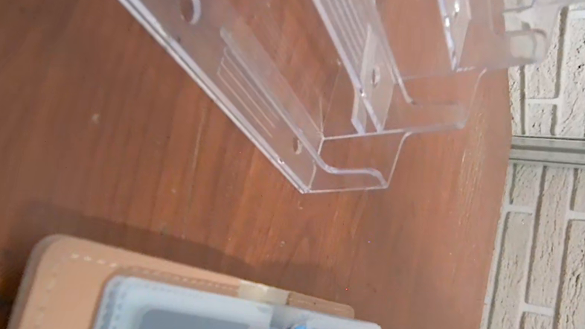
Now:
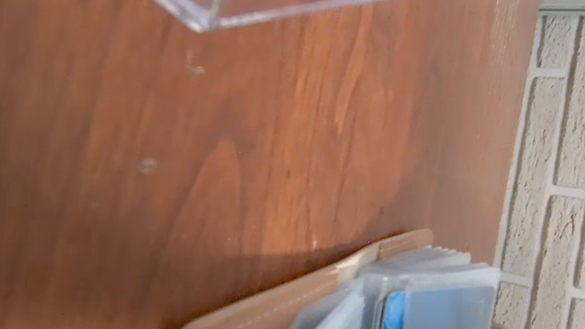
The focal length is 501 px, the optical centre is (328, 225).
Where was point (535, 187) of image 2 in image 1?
[510, 304]
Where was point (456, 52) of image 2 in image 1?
[429, 193]
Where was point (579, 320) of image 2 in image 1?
out of view
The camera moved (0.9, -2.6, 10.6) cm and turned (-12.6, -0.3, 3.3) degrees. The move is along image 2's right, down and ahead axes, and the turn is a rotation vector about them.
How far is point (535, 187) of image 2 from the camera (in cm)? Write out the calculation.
Match in image 1: (510, 304)
Lens distortion: small
Without the rotation = (510, 304) rotated by (12.6, 0.3, -3.3) degrees = (513, 183)
Shift in x = 513 - 535 = -22 px
Pixels from centre = 513 - 328 = 185 px
Depth = (focal length · move right - pixels from centre · move ahead) / shift = (501 · 0.9 - 185 · 10.6) / (-22) = (450.9 - 1961) / (-22) = -1510.1 / (-22) = 68.6 cm
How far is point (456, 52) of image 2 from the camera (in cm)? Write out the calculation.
Match in image 1: (429, 193)
Lens distortion: small, but non-square pixels can throw off triangulation
Depth by eye ≈ 23.8 cm
